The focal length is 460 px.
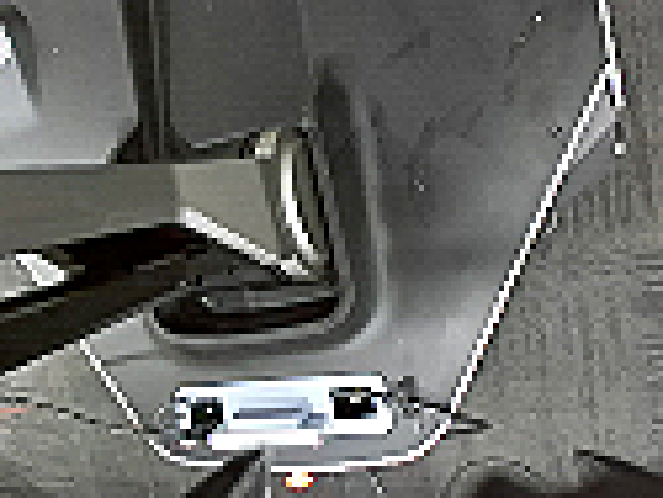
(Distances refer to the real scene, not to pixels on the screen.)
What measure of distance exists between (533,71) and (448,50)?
6.8 centimetres

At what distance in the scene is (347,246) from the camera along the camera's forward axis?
1.340 ft

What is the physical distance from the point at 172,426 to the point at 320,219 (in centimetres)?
28.6

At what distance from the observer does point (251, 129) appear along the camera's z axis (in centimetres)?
46.1

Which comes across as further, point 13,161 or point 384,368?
point 13,161

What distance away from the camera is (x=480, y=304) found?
0.378 m

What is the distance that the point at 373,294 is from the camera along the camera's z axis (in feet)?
1.339

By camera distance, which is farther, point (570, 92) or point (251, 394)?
point (251, 394)

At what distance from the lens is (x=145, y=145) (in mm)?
477

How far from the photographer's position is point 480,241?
0.373 meters

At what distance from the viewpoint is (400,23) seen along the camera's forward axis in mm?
380

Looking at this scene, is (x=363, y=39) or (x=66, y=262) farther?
(x=363, y=39)

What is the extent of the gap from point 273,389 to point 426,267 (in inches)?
7.53

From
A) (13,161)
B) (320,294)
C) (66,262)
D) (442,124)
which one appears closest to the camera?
(66,262)

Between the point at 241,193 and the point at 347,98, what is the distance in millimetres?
145

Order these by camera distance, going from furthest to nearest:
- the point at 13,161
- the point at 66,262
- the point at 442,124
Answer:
the point at 13,161 > the point at 442,124 > the point at 66,262

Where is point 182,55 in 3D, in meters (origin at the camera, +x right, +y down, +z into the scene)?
(-0.156, -0.204, 0.494)

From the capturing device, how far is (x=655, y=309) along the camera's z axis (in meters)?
0.840

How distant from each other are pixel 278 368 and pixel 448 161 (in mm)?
248

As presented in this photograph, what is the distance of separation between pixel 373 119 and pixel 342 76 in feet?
0.155

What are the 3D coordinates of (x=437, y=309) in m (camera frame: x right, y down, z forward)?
(0.090, 0.052, 0.390)

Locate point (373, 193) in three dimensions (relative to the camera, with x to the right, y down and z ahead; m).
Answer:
(0.037, -0.048, 0.399)

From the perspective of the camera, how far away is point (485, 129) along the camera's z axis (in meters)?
0.363
